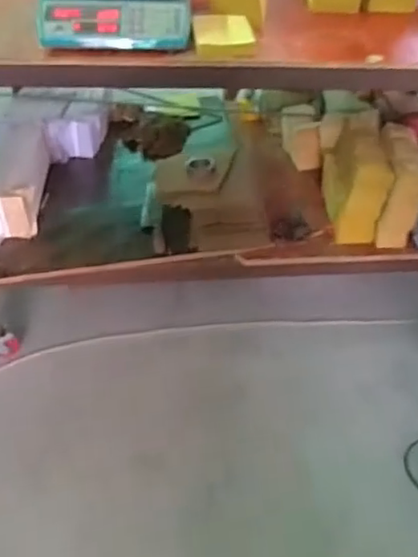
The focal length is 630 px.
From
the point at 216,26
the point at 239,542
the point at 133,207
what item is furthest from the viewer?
the point at 133,207

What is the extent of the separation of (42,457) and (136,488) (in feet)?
0.77

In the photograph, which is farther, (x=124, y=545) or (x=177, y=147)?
(x=177, y=147)

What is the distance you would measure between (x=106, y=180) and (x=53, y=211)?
0.18 meters

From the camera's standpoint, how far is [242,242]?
1.57m

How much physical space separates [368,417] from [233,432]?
0.32m

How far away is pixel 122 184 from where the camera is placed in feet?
6.22

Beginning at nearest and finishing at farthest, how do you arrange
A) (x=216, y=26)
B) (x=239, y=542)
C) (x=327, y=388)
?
(x=216, y=26) → (x=239, y=542) → (x=327, y=388)

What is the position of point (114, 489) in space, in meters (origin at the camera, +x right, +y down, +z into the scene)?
(-0.204, 0.457, 1.480)

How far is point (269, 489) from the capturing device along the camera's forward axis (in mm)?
1426

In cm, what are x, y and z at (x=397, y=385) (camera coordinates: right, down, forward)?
(47.0, 26.3, 159.1)

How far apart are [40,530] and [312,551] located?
56.7 centimetres

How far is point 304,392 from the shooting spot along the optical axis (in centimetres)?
150.9

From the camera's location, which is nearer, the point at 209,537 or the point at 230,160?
the point at 209,537

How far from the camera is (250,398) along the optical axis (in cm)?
153.0

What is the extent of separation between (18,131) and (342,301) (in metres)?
1.03

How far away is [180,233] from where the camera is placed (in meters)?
1.56

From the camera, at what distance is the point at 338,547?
1390mm

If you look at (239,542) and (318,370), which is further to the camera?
(318,370)

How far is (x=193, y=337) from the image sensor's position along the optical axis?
5.305 ft

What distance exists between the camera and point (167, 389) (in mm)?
1585

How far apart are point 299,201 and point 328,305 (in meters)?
0.32

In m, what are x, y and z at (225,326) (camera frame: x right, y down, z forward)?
(0.042, 0.115, 1.599)
